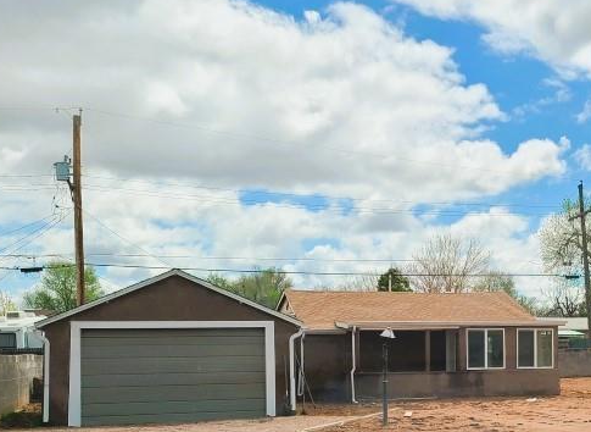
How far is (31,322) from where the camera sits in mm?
39011

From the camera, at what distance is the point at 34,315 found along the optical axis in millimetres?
43344

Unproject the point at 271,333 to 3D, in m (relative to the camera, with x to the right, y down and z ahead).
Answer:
(-0.64, 3.08, 23.33)

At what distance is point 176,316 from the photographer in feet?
74.5

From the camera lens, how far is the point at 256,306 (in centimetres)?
2329

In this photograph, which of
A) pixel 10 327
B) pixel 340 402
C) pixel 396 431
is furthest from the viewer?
pixel 10 327

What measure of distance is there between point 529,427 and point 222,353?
8.45 metres

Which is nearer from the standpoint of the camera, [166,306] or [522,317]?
[166,306]

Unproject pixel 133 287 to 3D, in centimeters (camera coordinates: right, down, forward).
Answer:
(-408, 180, 2246)

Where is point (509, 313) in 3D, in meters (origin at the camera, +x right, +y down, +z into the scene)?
(7.35, 3.32, 30.37)

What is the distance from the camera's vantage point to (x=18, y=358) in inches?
1020

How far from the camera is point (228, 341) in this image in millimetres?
23132

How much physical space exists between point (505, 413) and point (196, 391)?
775cm

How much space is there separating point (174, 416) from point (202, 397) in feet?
2.80

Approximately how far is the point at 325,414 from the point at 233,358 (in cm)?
294

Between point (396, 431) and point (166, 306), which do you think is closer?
point (396, 431)

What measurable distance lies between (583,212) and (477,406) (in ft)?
77.4

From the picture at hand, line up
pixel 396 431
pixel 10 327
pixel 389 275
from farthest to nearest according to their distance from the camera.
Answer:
pixel 389 275
pixel 10 327
pixel 396 431

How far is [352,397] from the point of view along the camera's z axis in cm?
2754

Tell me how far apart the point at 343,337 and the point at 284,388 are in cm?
570

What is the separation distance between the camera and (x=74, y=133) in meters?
29.9

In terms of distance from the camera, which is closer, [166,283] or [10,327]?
[166,283]

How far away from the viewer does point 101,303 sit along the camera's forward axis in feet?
73.4
